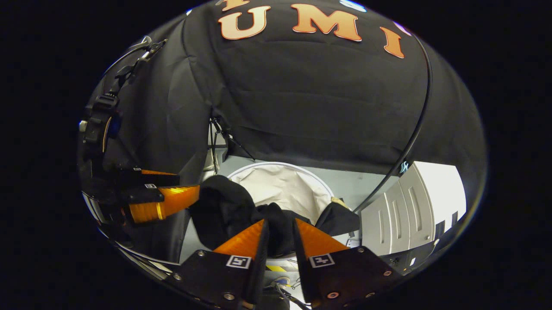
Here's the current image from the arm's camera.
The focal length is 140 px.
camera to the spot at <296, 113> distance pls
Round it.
32 inches.
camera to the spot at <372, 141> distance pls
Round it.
32 inches.
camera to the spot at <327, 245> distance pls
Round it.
3 inches.
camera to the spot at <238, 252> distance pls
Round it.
3 inches.
